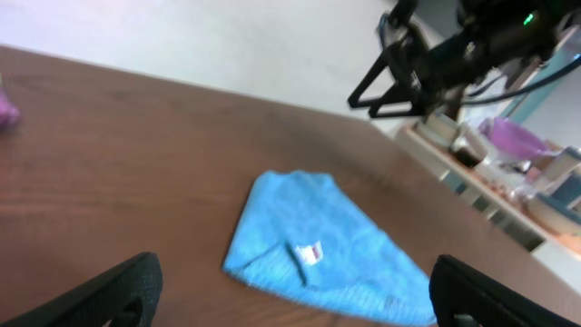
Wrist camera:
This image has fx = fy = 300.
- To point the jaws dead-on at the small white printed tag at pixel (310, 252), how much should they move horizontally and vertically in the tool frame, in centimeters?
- 2.1 cm to the right, 18.0 cm down
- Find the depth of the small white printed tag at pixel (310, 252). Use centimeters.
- About 35.5 cm
